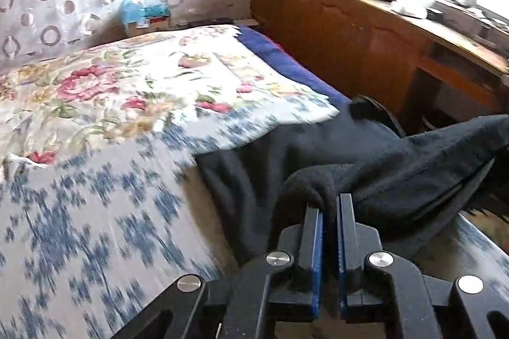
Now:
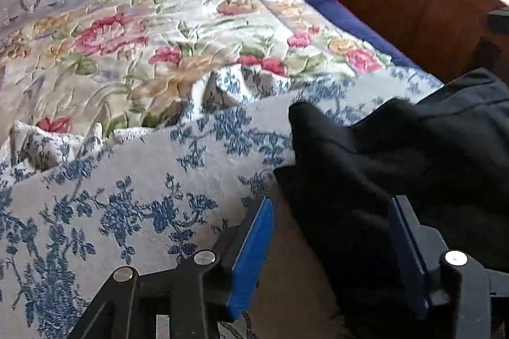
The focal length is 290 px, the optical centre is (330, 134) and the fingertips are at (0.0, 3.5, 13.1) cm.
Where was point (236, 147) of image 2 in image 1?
[173, 145]
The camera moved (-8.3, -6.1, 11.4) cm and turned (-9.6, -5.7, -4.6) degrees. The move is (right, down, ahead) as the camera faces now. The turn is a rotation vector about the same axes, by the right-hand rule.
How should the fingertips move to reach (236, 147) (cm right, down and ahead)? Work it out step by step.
Same point in image 1: (173, 145)
Lens distortion: noticeable, but triangulation still works here
With the camera's turn undone = (173, 145) rotated by (9.6, 5.7, 4.6) degrees = (209, 86)
Parallax in y = 86 - 147 = -61 px
Pixels from centre = 86 - 134 = -48 px
Depth = (focal length * move down - pixels from centre * move ahead) / parallax = (290 * (-6.1) - (-48) * 11.4) / (-61) = (-1769 - (-547.2)) / (-61) = -1221.8 / (-61) = 20.0 cm
Right of the camera ~ -6.7 cm
Down from the camera ~ 0.9 cm
From the fingertips = (right, down, depth) - fingertips = (-6.7, 0.9, 20.0) - (0.0, 3.5, 13.1) = (-6.7, -2.6, 6.9) cm
Between the fingers? no
